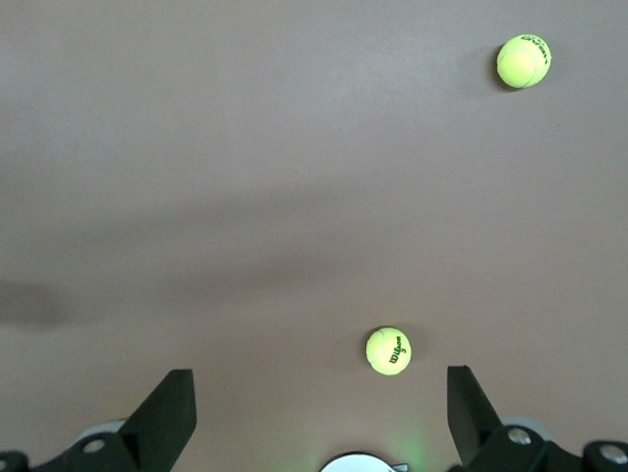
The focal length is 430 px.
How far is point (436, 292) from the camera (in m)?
0.671
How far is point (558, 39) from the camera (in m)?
0.593
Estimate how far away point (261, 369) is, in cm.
69.1
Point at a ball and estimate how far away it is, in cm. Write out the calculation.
Position in the image: (523, 57)
Endpoints: (497, 61), (550, 61)
Size in pixels = 550 − 497 = 53 px
Real size ≈ 6.7 cm
Depth = focal length × real size / size in pixels = 430 × 6.7 / 53 = 54.4 cm
